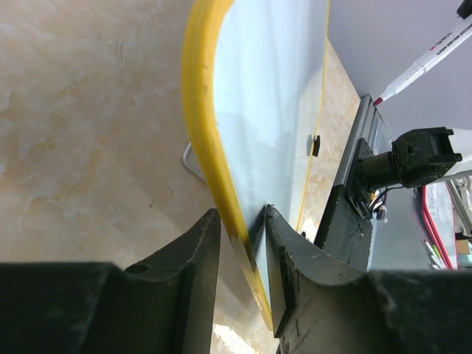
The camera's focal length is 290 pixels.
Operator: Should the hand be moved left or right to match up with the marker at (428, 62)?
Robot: Right
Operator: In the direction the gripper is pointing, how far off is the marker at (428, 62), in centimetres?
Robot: ~9 cm
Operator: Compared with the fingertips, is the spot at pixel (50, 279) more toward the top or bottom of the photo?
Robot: Bottom
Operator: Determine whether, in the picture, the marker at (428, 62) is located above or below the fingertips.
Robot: Above
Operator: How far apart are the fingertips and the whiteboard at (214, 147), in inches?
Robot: ~3 in
